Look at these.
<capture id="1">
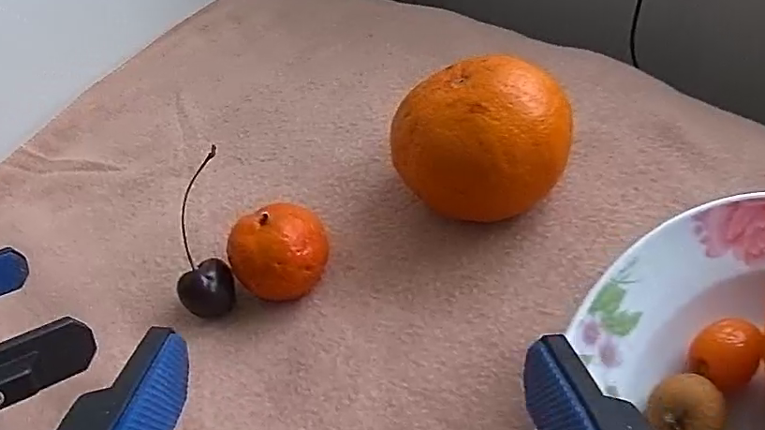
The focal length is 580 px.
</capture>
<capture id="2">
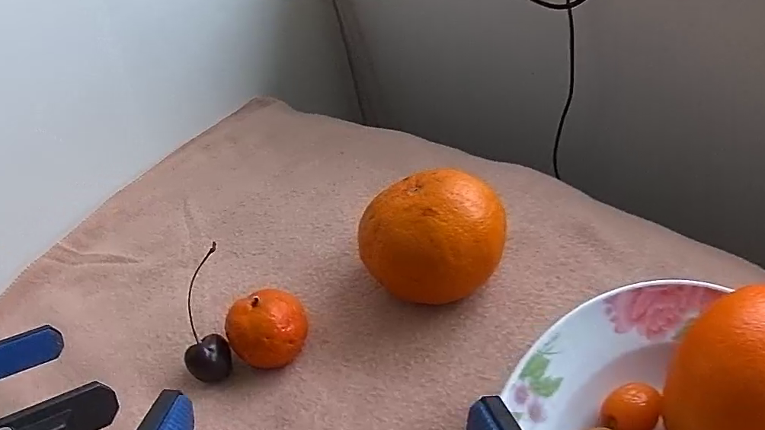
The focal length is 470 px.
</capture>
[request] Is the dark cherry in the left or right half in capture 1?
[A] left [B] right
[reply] [A] left
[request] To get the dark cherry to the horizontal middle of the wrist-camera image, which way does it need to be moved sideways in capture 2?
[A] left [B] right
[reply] [B] right
